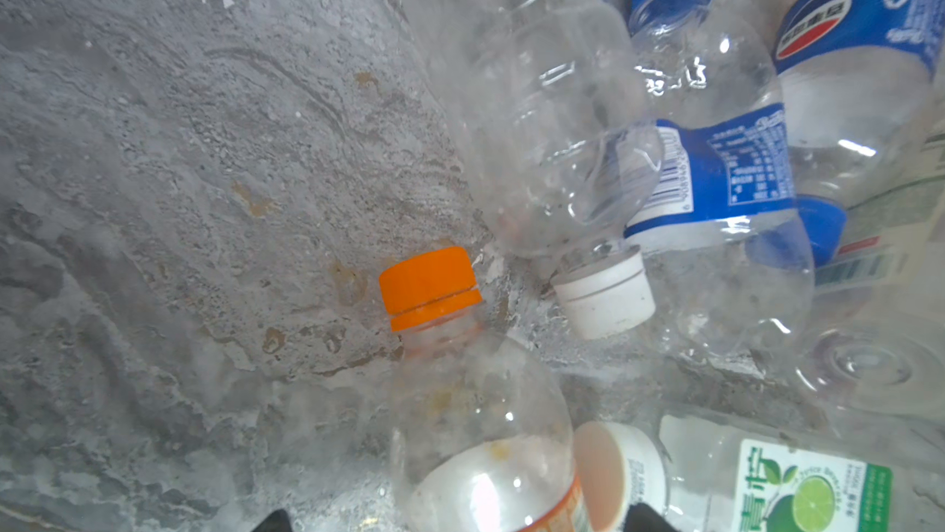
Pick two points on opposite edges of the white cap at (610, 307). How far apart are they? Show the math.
Physical span ≈ 2.2 cm
Edge pixels: (596, 270), (619, 332)
Apparent span = sqrt((619 - 596)^2 + (332 - 270)^2) = 66 px
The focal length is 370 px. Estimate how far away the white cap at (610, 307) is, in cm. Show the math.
Depth = focal length * physical span / apparent span = 370 * 2.2 / 66 = 12.3 cm
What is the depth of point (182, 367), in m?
0.128
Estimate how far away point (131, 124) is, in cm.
12.4
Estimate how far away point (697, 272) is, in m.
0.135
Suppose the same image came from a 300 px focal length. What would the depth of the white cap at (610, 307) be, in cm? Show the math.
Depth = focal length * physical span / apparent span = 300 * 2.2 / 66 = 10.0 cm
